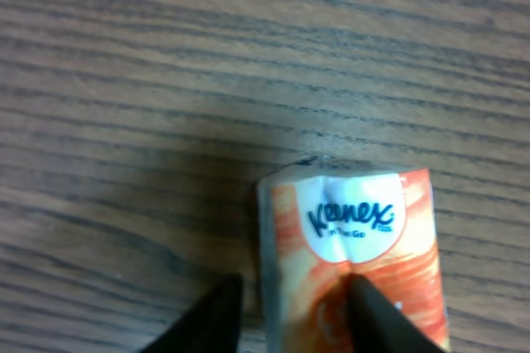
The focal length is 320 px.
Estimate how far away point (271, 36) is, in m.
0.110
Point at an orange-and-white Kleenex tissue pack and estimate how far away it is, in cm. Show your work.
Position in the image: (348, 217)
Opposite edges: (261, 258), (437, 251)
Apparent span = √((437 - 261)² + (258 - 251)²) = 176 px
Physical span ≈ 5.0 cm
Depth = focal length × physical span / apparent span = 320 × 5.0 / 176 = 9.1 cm
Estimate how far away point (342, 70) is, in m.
0.113
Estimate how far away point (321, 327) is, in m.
0.082
